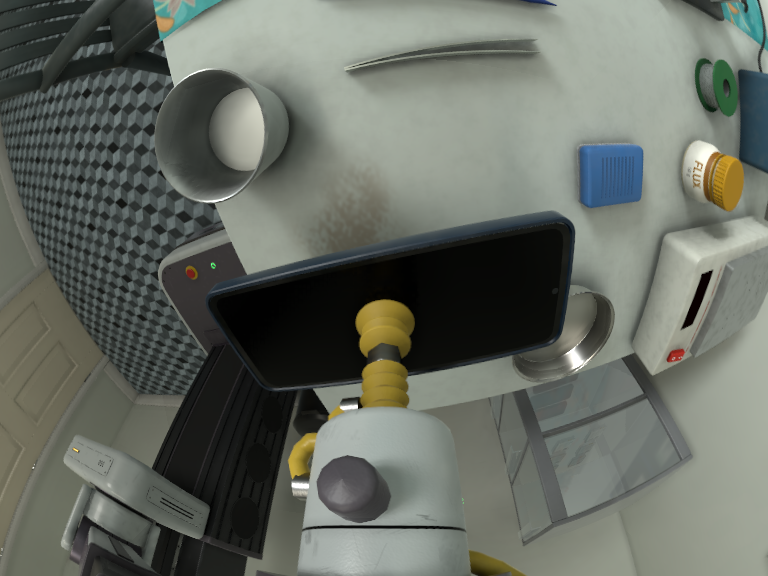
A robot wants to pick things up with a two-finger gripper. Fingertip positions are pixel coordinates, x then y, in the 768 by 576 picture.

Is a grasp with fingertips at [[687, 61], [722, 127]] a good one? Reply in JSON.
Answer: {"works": true}

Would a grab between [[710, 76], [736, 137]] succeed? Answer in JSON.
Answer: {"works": false, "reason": "finger_hits_object"}

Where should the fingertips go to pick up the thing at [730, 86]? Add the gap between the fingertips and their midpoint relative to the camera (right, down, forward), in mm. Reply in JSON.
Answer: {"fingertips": [[705, 47], [714, 123]], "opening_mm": 75, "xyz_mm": [298, -184, 93]}

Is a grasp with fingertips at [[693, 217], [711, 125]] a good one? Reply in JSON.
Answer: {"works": true}

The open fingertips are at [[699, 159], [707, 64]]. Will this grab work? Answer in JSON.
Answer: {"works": false, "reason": "finger_hits_object"}

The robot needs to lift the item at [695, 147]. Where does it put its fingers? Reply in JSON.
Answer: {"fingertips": [[699, 212], [713, 134]]}

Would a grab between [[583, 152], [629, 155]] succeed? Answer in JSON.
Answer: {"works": false, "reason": "too_narrow"}

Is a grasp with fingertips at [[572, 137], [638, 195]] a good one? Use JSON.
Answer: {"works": true}

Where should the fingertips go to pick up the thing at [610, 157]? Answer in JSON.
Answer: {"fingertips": [[606, 128], [606, 213]]}

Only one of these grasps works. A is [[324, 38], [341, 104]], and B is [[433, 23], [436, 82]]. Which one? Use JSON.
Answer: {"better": "B", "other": "slips"}

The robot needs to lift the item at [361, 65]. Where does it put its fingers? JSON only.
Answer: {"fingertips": [[436, 30], [448, 74]]}

